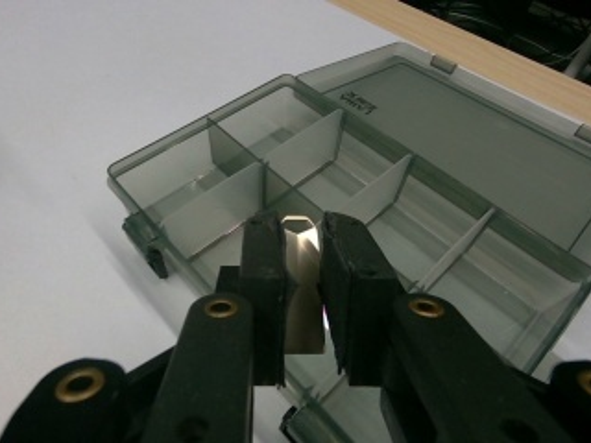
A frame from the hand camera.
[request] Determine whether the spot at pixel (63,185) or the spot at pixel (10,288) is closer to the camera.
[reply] The spot at pixel (10,288)
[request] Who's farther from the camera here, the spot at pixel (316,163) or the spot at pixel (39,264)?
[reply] The spot at pixel (316,163)
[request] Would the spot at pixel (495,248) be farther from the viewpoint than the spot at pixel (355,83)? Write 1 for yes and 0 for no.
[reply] 0
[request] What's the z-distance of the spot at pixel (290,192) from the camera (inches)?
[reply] Approximately 8.0 in
